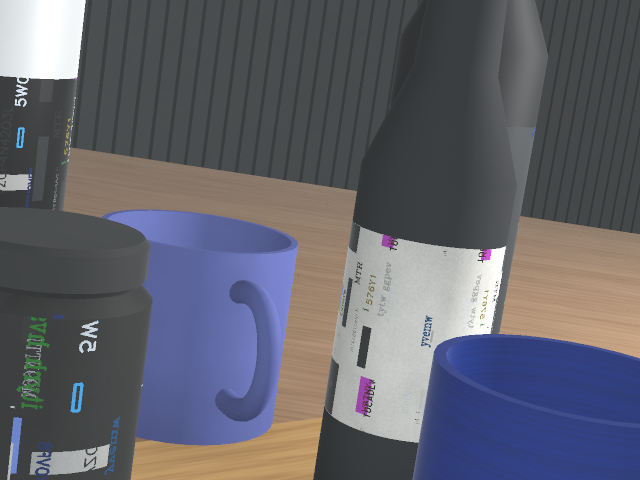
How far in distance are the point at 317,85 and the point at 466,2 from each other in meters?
2.95

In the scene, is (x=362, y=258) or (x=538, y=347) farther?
(x=362, y=258)

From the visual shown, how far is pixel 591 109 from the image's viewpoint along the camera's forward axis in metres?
3.93

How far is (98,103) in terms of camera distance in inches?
120.03

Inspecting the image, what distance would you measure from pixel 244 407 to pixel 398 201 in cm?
12.1

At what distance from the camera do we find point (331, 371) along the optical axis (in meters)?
0.48

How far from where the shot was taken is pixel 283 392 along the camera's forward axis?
62.4 cm

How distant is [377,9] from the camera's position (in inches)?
134.43

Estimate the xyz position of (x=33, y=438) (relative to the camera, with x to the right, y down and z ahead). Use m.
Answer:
(-0.085, 0.059, 0.362)

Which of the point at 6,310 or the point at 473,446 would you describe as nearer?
the point at 473,446

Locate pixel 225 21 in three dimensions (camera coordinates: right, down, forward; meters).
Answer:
(-0.246, -0.570, 3.179)

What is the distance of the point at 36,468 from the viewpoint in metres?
0.36

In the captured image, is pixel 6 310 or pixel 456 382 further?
pixel 6 310

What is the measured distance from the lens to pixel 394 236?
445 mm

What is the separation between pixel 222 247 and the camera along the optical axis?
600 millimetres

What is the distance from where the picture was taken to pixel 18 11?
16.03 inches

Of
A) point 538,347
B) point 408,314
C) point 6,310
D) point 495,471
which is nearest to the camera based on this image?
point 495,471

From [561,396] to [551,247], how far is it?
882mm

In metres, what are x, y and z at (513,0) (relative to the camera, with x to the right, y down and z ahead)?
(0.094, -0.117, 0.595)

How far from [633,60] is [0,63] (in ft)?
12.40

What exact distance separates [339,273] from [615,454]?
2.204ft

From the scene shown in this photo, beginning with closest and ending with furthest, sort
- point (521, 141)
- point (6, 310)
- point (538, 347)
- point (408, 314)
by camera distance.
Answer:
point (538, 347)
point (6, 310)
point (408, 314)
point (521, 141)

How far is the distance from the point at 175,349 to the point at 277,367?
50 mm
